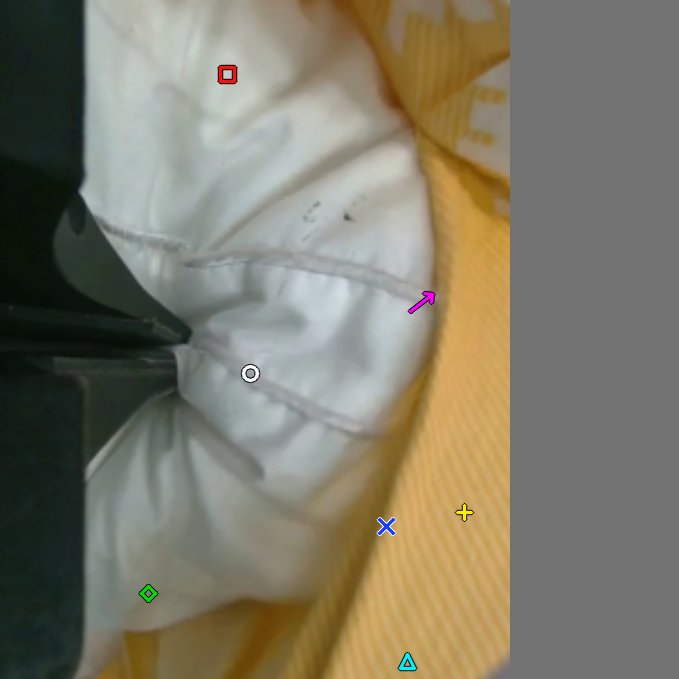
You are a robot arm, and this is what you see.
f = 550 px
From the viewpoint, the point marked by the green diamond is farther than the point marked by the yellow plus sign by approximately 3.8 cm.
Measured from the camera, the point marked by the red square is 14.4 cm away.
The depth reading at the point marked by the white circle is 11.5 cm.
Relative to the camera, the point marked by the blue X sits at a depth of 10.3 cm.
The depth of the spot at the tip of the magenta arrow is 12.0 cm.
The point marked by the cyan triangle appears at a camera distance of 9.9 cm.
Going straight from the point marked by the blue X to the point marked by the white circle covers 4.1 cm.
